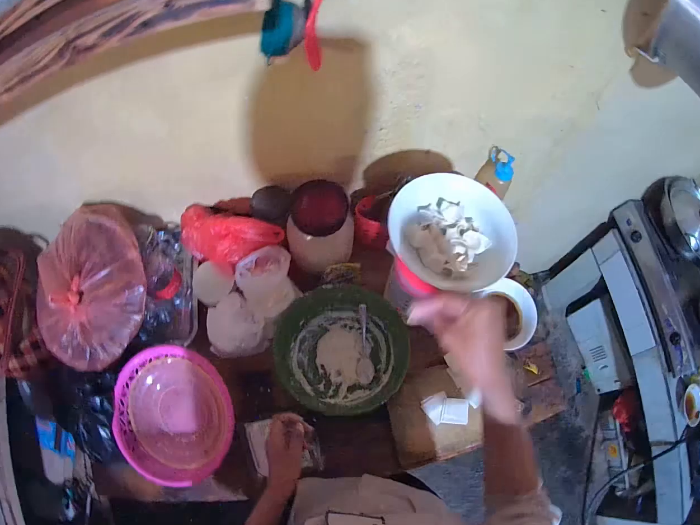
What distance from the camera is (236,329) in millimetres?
571

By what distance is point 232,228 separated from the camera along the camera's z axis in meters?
0.590

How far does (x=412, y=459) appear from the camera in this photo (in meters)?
0.581

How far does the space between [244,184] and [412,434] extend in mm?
589

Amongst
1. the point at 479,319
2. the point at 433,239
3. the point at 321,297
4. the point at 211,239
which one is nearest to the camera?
the point at 479,319

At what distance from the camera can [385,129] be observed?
60.4 centimetres

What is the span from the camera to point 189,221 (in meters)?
0.631

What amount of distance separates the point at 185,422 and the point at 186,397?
0.053 metres

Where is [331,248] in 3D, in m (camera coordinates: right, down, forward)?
(-0.035, -0.026, 0.664)

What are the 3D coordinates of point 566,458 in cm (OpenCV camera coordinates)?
(109.2, 101.3, 129.2)

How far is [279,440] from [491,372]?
0.316 meters

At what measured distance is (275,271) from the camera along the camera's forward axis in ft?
2.022

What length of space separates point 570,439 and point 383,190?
5.231ft

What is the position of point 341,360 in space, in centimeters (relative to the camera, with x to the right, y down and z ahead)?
(-1.8, 19.2, 65.9)

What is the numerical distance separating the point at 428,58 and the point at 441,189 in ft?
0.703

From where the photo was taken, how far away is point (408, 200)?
0.493 metres

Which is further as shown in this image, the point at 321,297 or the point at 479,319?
the point at 321,297

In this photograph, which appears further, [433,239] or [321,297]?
[321,297]

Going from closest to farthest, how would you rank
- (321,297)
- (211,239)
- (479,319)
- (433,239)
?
(479,319)
(433,239)
(211,239)
(321,297)

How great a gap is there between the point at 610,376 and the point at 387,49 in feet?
5.389

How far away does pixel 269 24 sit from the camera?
363 millimetres

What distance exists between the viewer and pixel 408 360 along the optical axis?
2.060ft
